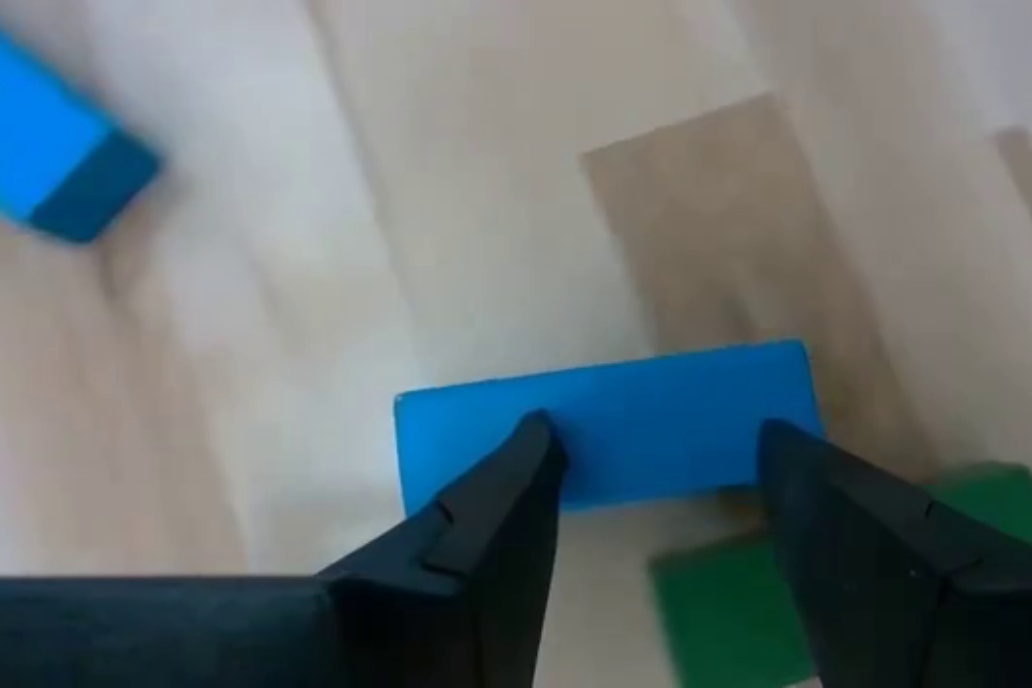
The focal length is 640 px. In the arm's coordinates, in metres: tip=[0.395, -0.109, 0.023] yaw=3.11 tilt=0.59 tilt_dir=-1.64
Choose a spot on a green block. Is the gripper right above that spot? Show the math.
Green block: at (1009, 501)
Where the gripper would land: (657, 452)
Gap right in the image ≈ 0.064 m
Gap up in the image ≈ -0.009 m
Image right, in the arm's axes = (cos(yaw), sin(yaw)) = (cos(3.11), sin(3.11)) = (-1.000, 0.032)
Image up, in the arm's axes = (-sin(yaw), cos(yaw)) = (-0.032, -1.000)
Move = gap right · image right + gap up · image up = 0.064 · (-1.000, 0.032) + (-0.009) · (-0.032, -1.000) = (-0.064, 0.011) m
New position = tip + move = (0.395, -0.109) + (-0.064, 0.011) = (0.331, -0.098) m
Length of the move = √((-0.064)² + 0.011²) = 0.065 m
Lined up (within 0.02 m)? 0.065 ≥ 0.02, so no
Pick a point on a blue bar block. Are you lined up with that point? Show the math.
Blue bar block: at (612, 419)
Where the gripper would land: (657, 452)
Gap right in the image ≈ -0.008 m
Gap up in the image ≈ 0.006 m
Image right, in the arm's axes = (cos(yaw), sin(yaw)) = (cos(3.11), sin(3.11)) = (-1.000, 0.032)
Image up, in the arm's axes = (-sin(yaw), cos(yaw)) = (-0.032, -1.000)
Move = gap right · image right + gap up · image up = -0.008 · (-1.000, 0.032) + 0.006 · (-0.032, -1.000) = (0.008, -0.006) m
New position = tip + move = (0.395, -0.109) + (0.008, -0.006) = (0.403, -0.115) m
Length of the move = √(0.008² + (-0.006)²) = 0.010 m
Lined up (within 0.02 m)? 0.010 < 0.02, so yes
